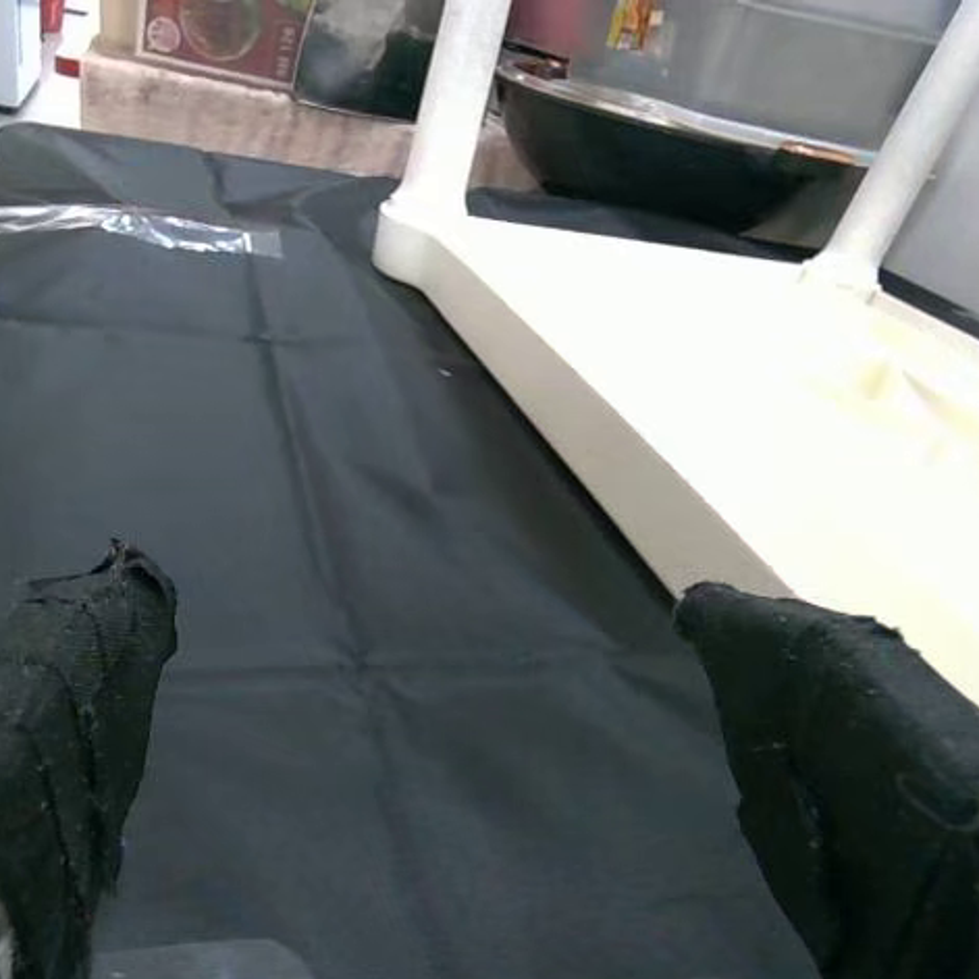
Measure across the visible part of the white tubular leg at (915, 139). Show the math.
True size ≈ 3.7 cm
Opposite edges: (892, 126), (940, 155)
Apparent size = √((940 - 892)² + (155 - 126)²) = 56 px
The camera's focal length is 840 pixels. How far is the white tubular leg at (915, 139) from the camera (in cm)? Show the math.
Depth = focal length · true size / apparent size = 840 · 3.7 / 56 = 55.5 cm
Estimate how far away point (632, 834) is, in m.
0.200
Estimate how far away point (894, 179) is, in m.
0.573
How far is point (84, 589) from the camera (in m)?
0.088
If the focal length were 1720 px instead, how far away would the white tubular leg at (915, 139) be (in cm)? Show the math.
Depth = focal length · true size / apparent size = 1720 · 3.7 / 56 = 113.6 cm
